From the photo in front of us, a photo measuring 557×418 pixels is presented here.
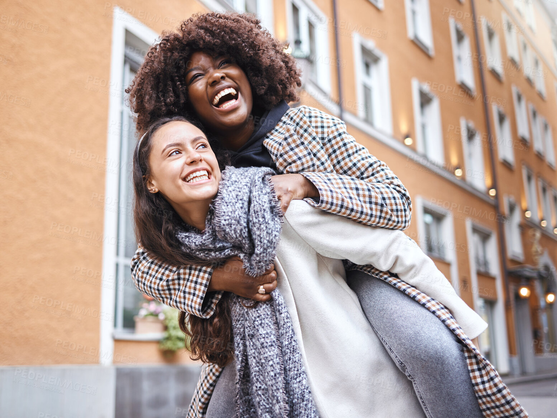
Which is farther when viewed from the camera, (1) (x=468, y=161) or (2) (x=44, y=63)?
(1) (x=468, y=161)

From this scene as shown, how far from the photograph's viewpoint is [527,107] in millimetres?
21515

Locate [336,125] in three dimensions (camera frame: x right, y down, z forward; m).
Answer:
(0.23, -0.34, 2.21)

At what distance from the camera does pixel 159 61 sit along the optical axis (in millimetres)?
2410

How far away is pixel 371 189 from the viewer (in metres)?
1.98

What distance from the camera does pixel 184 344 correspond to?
600cm

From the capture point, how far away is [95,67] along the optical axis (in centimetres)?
572

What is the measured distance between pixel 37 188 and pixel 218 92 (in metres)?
3.27

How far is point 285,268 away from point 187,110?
0.92m

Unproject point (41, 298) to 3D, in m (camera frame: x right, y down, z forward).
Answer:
(-2.09, 0.79, 4.78)

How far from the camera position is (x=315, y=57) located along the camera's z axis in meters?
11.1

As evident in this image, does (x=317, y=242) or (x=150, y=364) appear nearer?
(x=317, y=242)

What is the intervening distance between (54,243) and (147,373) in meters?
1.66

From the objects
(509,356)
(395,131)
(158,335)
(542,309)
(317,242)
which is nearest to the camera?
(317,242)

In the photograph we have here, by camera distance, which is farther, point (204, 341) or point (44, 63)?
point (44, 63)

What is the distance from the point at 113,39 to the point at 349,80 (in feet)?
22.3

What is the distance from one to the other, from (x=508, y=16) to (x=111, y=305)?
21.5 metres

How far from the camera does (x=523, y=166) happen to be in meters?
20.5

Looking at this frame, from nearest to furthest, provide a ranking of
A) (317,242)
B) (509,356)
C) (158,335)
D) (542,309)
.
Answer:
1. (317,242)
2. (158,335)
3. (509,356)
4. (542,309)

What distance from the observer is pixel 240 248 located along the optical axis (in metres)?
1.89

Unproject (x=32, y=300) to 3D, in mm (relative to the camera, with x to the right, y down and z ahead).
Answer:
(-2128, 795, 4696)

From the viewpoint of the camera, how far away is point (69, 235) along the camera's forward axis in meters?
5.14

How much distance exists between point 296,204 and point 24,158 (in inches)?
147
